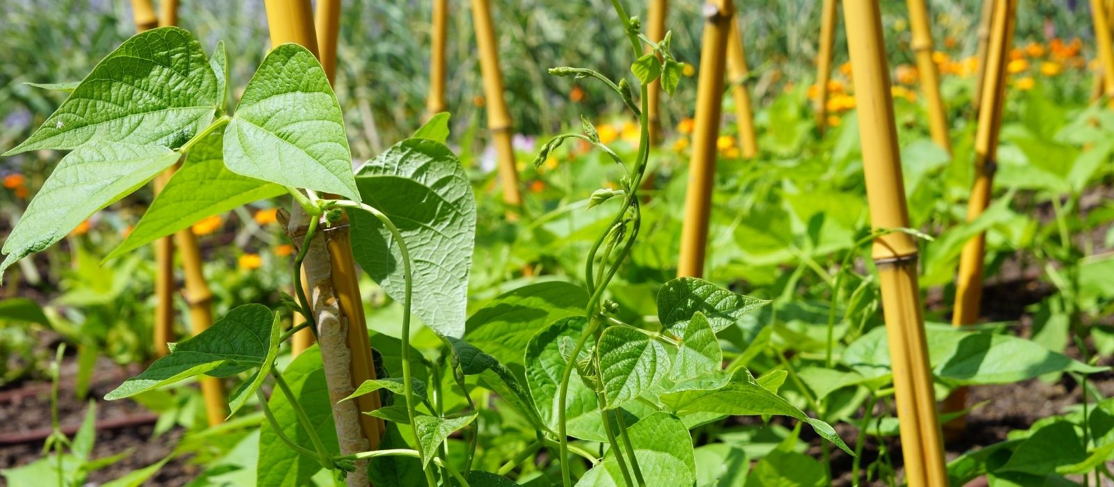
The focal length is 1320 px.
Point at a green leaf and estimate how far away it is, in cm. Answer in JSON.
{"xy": [422, 228], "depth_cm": 60.1}
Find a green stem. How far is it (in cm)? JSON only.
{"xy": [303, 419], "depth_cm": 57.5}
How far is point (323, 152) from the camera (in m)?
0.48
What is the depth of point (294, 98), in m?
0.50
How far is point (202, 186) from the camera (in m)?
0.56
